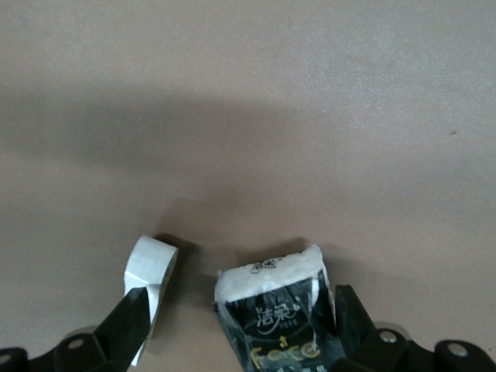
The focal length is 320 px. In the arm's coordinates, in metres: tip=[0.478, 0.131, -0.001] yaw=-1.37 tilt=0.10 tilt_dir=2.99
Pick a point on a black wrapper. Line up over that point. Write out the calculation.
Black wrapper: pixel (273, 324)
Going straight down, the gripper lands at: (242, 292)
Gap right in the image ≈ 0.016 m
Gap up in the image ≈ 0.002 m
Image right, in the arm's axes = (cos(yaw), sin(yaw)) = (cos(-1.37), sin(-1.37)) = (0.199, -0.980)
Image up, in the arm's axes = (-sin(yaw), cos(yaw)) = (0.980, 0.199)
Move = gap right × image right + gap up × image up = 0.016 × (0.199, -0.980) + 0.002 × (0.980, 0.199) = (0.005, -0.015) m
Goal = tip + move = (0.478, 0.131) + (0.005, -0.015) = (0.483, 0.116) m
Length of the move = √(0.005² + (-0.015)²) = 0.016 m
Lined up before moving (within 0.02 m)? 0.016 < 0.02, so yes
